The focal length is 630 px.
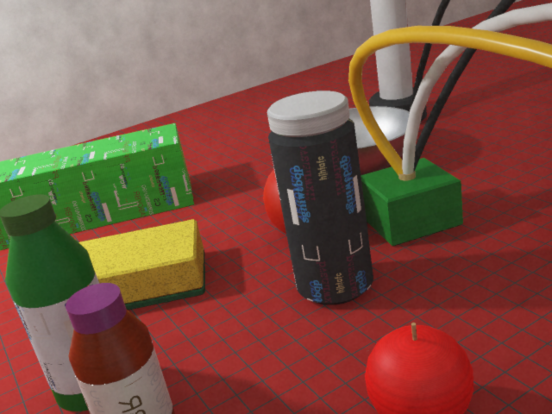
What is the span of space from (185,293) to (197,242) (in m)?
0.045

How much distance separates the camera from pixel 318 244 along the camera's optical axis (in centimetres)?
45.4

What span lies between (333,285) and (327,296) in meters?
0.010

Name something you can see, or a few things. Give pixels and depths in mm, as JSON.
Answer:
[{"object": "sponge", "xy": [152, 263], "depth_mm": 515}, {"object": "jar", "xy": [321, 196], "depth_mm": 436}, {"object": "bottle", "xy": [47, 288], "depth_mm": 384}]

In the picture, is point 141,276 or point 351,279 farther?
point 141,276

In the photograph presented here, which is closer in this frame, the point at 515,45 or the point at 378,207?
the point at 515,45

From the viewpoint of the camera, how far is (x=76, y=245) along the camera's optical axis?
1.322ft

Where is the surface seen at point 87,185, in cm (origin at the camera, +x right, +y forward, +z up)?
(-19.6, 66.4, 2.2)

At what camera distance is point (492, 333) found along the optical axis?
42.2 cm

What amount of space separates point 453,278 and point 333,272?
0.098 meters

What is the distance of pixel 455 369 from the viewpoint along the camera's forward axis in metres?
0.334

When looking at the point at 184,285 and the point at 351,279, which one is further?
the point at 184,285

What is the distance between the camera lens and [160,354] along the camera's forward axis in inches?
18.35

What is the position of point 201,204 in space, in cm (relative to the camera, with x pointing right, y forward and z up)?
(-8.1, 69.3, 0.2)

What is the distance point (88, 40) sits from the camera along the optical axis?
942 mm

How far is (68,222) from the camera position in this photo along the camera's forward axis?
0.677 metres

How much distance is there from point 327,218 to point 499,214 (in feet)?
0.663

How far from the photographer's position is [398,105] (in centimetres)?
78.2
